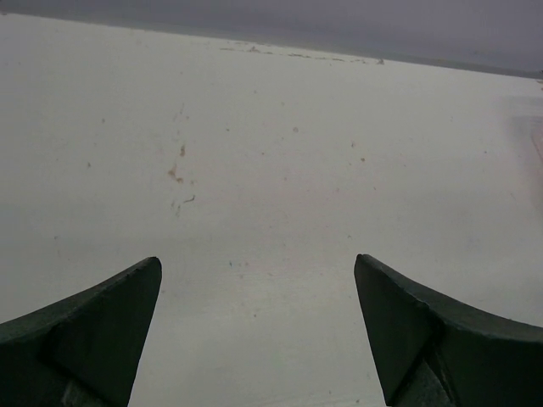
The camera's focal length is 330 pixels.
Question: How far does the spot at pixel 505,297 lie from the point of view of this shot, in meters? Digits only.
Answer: 0.461

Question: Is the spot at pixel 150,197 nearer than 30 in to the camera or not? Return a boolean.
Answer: true

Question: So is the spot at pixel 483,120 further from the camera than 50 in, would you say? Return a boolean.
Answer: false

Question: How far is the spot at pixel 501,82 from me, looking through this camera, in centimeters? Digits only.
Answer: 66.1

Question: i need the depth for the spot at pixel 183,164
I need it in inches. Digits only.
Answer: 16.1

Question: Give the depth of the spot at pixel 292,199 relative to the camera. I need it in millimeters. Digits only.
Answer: 430

